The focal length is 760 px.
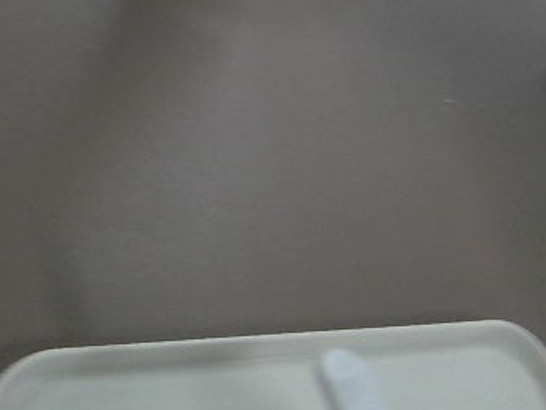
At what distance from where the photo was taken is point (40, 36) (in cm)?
38.8

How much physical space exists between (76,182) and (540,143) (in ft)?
1.081

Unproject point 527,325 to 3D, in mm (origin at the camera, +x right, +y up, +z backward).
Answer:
(147, -69, -462)

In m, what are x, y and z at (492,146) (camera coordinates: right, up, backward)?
(0.144, 0.039, -0.515)

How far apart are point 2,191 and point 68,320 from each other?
68 millimetres

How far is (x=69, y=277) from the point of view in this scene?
0.343m

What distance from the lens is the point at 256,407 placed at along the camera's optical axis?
0.359 meters

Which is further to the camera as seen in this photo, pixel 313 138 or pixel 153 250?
pixel 313 138

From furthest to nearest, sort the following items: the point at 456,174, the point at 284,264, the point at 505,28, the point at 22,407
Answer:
the point at 505,28 > the point at 456,174 > the point at 284,264 > the point at 22,407

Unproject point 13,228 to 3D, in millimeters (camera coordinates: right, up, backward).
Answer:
(-118, -11, -340)

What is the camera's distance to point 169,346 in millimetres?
345

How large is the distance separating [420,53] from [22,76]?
273 mm

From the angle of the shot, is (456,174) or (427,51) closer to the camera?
(456,174)

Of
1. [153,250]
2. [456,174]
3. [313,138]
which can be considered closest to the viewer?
[153,250]

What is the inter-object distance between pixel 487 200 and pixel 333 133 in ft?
0.366

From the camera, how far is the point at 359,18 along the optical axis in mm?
509

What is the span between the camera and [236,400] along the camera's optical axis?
0.355 meters

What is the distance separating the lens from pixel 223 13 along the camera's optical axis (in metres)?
0.453

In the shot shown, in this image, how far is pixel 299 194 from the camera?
424 mm

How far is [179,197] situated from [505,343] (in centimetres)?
20.0

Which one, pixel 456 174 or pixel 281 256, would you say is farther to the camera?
pixel 456 174

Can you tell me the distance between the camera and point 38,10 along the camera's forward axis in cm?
39.4

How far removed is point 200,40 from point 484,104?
0.209 meters
